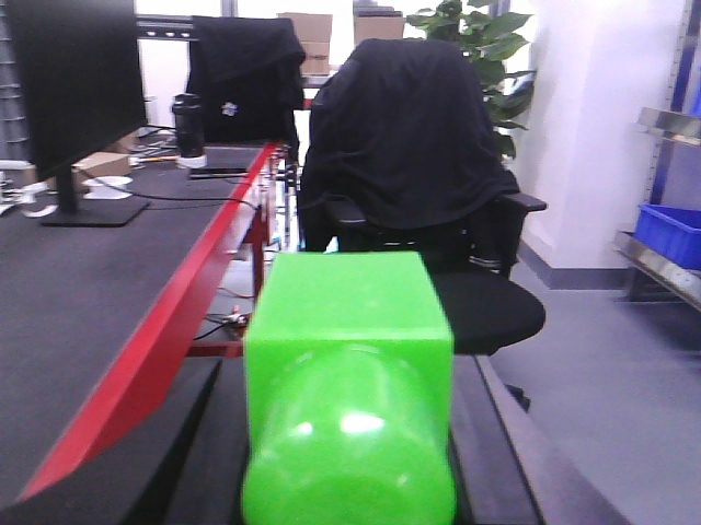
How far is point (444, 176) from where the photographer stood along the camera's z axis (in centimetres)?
169.3

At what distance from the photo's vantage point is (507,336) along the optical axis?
4.605ft

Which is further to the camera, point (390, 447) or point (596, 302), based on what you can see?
point (596, 302)

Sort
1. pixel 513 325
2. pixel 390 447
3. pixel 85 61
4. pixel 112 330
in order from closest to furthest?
pixel 390 447 < pixel 112 330 < pixel 85 61 < pixel 513 325

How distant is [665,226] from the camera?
81.36 inches

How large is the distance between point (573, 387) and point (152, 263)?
5.021ft

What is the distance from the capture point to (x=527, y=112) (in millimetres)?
2723

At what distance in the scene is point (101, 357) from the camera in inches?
26.31

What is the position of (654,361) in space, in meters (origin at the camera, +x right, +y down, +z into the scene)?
(1.177, 0.460, 2.018)

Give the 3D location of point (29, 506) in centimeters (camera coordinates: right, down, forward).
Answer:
(-3.9, 3.4, 6.9)

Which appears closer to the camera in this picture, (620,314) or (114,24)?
(114,24)

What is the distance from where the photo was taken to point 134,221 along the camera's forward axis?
1.140 m

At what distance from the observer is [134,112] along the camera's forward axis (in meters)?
1.307

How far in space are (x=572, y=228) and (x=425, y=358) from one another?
8.363ft

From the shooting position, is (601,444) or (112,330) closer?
(112,330)

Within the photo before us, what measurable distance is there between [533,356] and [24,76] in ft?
6.066

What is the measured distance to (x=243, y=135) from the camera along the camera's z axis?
195.8 centimetres

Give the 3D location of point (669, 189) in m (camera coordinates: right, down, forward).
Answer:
(1.424, -0.207, 2.330)

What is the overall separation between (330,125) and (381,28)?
123.9 cm

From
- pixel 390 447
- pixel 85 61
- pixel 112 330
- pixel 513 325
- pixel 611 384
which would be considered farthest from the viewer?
pixel 611 384

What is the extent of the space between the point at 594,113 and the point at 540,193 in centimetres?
46.5

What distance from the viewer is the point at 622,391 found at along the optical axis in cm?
185.2

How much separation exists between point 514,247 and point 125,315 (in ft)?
4.027
